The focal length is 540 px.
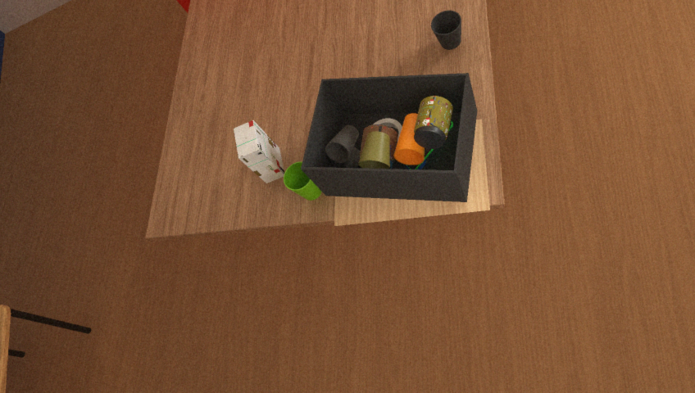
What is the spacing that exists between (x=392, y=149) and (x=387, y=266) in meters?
0.882

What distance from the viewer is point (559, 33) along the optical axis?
2.306m

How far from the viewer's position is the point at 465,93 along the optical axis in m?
1.260

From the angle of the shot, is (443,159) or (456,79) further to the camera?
(443,159)

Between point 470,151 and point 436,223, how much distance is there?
2.760 ft

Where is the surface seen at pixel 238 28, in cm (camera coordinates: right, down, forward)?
(-37.0, -57.4, 185.3)

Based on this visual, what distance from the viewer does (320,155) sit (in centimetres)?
142.3

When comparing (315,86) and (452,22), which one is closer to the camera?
(452,22)

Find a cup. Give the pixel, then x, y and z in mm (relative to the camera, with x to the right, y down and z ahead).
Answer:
(446,26), at (278, -478, 1529)

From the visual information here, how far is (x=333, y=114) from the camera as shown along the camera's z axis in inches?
58.47

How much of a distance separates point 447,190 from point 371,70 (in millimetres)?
495

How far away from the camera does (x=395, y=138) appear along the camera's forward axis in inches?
54.37

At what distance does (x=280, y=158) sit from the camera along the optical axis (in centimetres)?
156.7

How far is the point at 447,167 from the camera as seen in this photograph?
138.7 centimetres

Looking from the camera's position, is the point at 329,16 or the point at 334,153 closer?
the point at 334,153

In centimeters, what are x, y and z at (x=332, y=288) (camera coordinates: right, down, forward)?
(-6.1, 37.2, 219.4)

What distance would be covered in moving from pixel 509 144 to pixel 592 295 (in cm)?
66.2

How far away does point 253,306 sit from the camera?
7.482 ft
